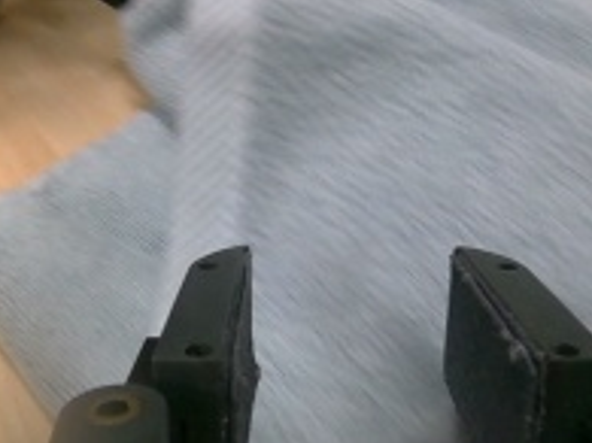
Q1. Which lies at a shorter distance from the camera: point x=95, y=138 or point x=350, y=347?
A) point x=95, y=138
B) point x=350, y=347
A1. B)

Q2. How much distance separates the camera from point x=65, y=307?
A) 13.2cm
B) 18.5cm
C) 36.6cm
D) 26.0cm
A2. B)

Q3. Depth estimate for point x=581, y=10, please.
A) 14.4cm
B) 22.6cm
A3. B)

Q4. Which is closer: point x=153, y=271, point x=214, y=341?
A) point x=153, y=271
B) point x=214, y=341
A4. B)

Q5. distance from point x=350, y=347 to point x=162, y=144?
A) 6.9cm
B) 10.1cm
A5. B)

